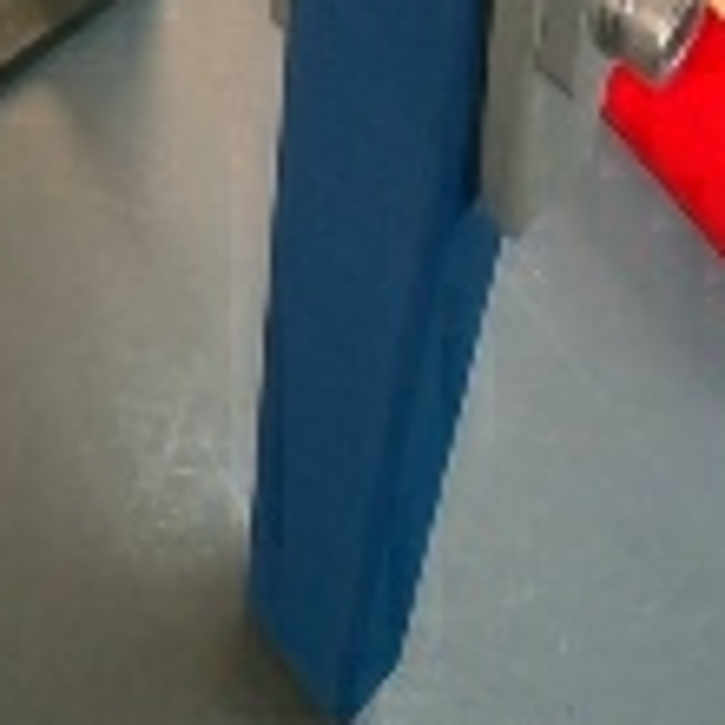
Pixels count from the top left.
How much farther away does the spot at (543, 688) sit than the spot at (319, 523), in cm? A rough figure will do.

6 centimetres

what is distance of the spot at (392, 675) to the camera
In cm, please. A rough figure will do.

24 centimetres

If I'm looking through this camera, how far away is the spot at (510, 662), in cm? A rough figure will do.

25 centimetres

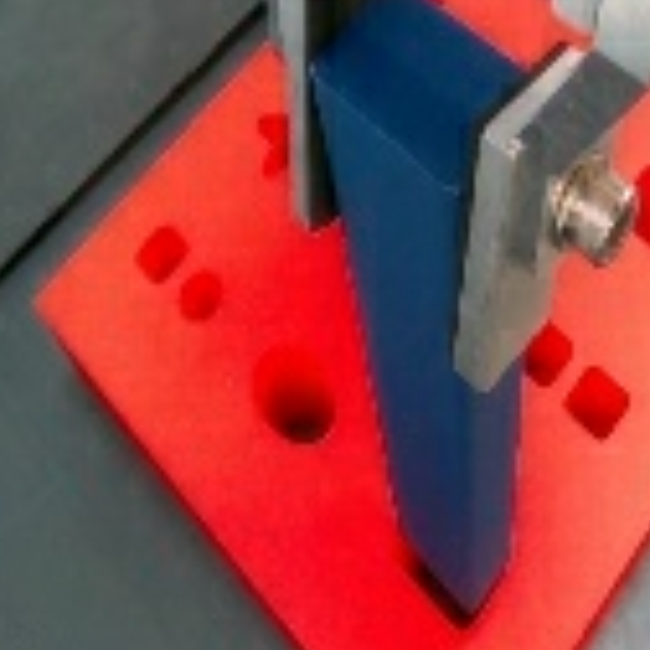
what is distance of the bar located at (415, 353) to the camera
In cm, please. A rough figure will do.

17 centimetres

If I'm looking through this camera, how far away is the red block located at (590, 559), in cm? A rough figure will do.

26 centimetres

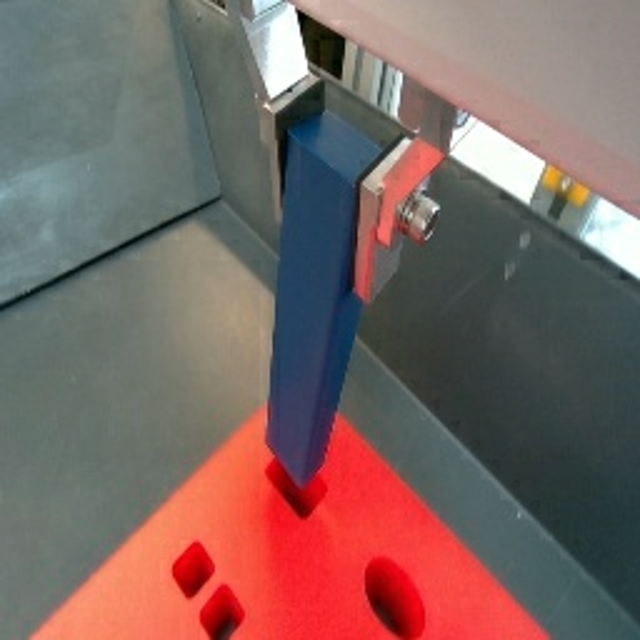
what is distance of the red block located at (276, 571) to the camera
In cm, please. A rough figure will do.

22 centimetres

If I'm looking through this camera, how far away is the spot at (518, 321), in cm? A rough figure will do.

28 centimetres

